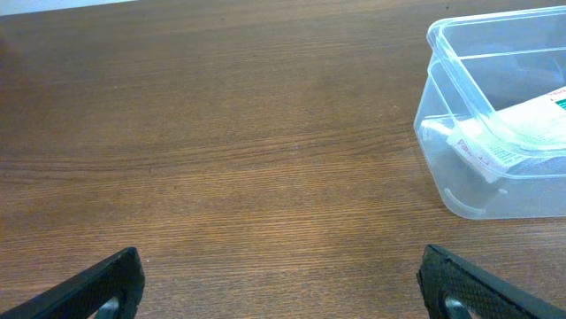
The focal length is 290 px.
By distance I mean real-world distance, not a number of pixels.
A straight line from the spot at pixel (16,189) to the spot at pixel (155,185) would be 145 mm long.
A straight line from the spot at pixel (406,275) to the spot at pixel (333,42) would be 311 mm long.
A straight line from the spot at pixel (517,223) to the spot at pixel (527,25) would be 152 mm long.
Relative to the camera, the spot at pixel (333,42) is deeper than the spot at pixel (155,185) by 124 mm.
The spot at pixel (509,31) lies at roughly 220 mm from the camera.
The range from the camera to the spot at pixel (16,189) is 282 mm.
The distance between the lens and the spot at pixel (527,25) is 218 mm.
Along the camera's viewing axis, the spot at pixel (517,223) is 219 mm out.
